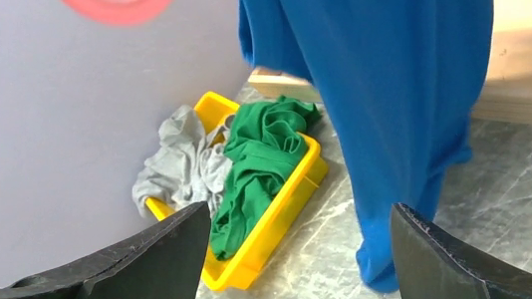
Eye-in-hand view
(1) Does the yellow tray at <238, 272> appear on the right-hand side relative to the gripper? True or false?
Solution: False.
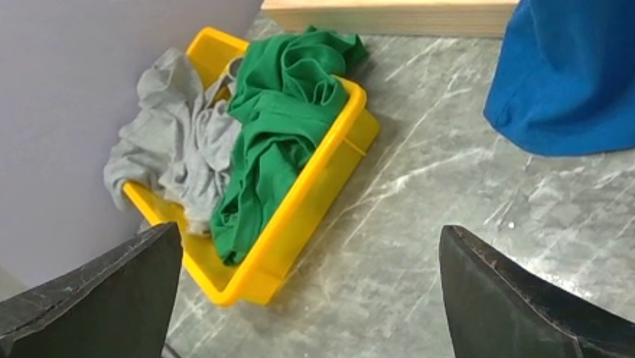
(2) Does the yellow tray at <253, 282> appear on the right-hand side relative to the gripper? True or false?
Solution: False.
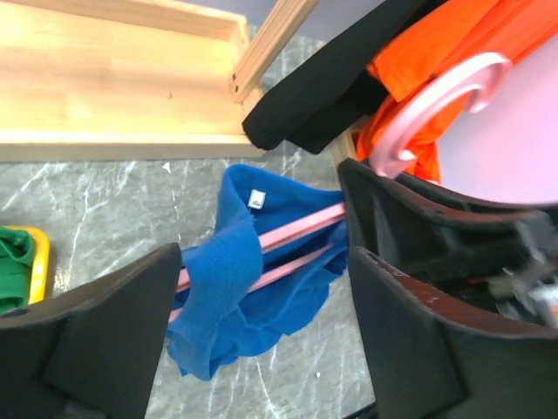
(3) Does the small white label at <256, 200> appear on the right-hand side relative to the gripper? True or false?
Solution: False.
